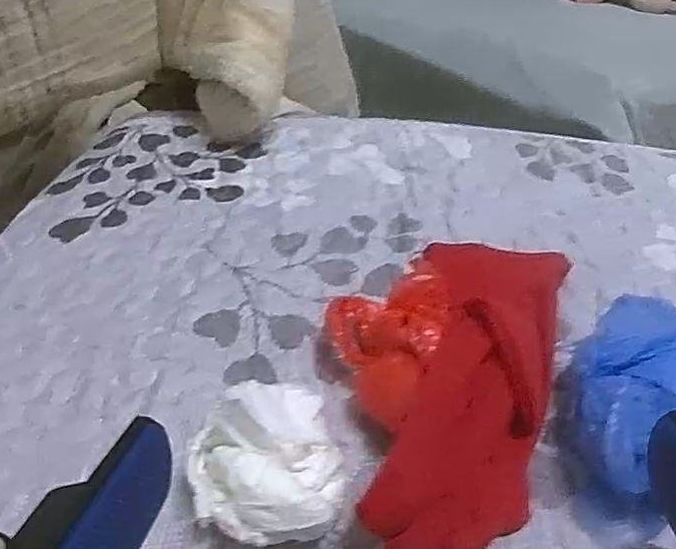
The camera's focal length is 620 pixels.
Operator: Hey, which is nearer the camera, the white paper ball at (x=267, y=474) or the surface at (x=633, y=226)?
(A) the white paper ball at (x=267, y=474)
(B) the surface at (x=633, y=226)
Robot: (A)
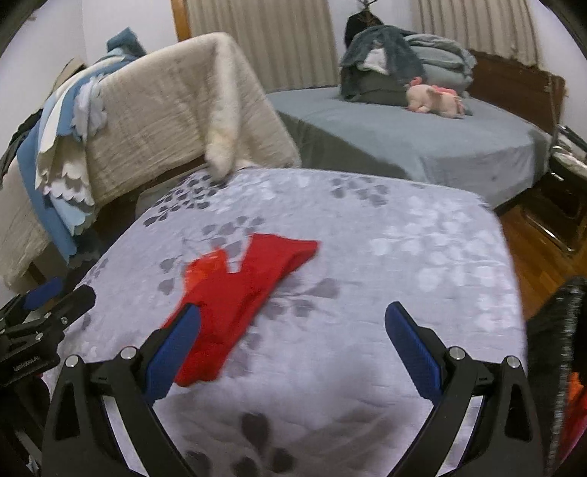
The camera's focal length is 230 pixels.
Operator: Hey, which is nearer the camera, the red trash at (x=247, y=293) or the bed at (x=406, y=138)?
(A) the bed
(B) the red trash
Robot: (B)
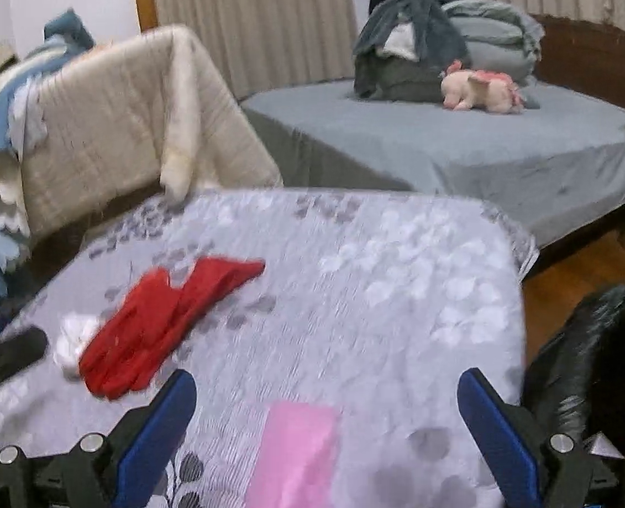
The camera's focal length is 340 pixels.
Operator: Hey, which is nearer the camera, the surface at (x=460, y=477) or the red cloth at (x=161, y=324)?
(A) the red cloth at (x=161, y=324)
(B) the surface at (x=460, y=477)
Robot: (B)
